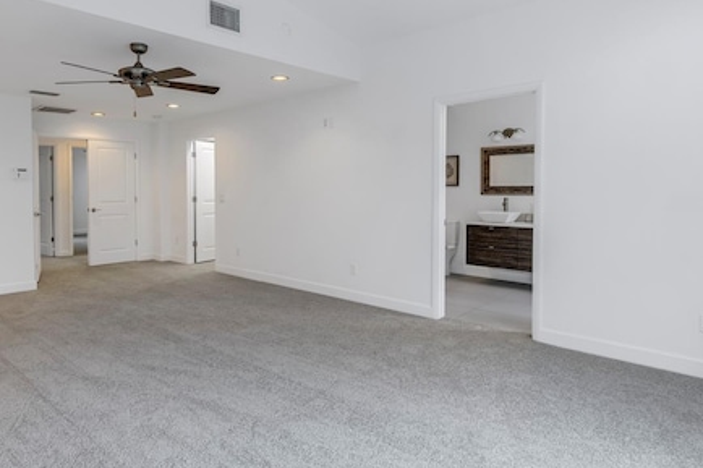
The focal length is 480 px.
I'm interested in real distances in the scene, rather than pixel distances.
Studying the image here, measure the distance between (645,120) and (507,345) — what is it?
195cm

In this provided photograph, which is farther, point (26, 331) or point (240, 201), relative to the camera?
point (240, 201)

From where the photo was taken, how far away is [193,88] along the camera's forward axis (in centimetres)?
407

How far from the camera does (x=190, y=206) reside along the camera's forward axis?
781 centimetres

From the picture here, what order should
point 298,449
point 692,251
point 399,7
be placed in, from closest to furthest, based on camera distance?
point 298,449 → point 692,251 → point 399,7

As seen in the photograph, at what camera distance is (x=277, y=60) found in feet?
14.1

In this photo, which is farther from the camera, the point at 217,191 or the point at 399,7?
the point at 217,191

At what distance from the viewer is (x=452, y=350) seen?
3.93 meters

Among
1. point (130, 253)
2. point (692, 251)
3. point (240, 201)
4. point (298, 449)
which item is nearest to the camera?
point (298, 449)

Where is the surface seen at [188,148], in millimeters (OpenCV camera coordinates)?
(-2716, -1425, 7644)

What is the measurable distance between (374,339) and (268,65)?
2690 mm

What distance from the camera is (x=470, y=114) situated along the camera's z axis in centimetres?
704

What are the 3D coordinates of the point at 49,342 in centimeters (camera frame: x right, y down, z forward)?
(-250, 90, 372)

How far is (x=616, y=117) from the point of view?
3.76m

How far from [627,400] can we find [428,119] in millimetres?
2846

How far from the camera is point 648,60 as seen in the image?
3.62 meters

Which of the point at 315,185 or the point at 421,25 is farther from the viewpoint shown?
the point at 315,185

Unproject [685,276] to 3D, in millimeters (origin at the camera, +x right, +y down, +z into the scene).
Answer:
(2261, 283, 3580)

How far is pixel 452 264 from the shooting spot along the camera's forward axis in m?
7.39

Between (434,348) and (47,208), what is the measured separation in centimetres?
836

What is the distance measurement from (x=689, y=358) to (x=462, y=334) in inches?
60.7

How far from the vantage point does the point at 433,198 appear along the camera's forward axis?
4779mm

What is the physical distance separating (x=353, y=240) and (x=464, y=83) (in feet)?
6.60
